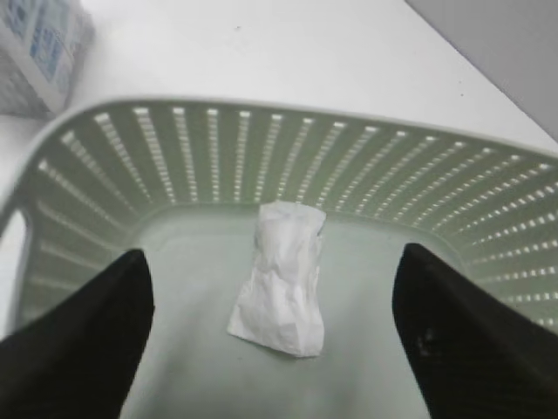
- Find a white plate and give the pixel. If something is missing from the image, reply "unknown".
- unknown
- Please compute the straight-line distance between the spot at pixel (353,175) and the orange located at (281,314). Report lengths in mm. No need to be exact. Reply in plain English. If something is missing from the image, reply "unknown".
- unknown
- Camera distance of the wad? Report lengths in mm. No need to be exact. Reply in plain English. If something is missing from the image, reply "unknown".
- The wad lies at roughly 195 millimeters from the camera.
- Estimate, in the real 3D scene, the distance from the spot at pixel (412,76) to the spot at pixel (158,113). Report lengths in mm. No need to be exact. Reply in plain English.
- Straight-line distance, the spot at pixel (412,76) to the spot at pixel (158,113): 178 millimeters.
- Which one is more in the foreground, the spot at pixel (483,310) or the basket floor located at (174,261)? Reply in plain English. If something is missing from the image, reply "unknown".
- Weighing the spot at pixel (483,310) against the basket floor located at (174,261) for camera distance, the nearer is the spot at pixel (483,310).
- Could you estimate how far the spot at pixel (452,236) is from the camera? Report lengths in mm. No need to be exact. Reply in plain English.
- The estimated depth of the spot at pixel (452,236) from the camera is 224 millimeters.
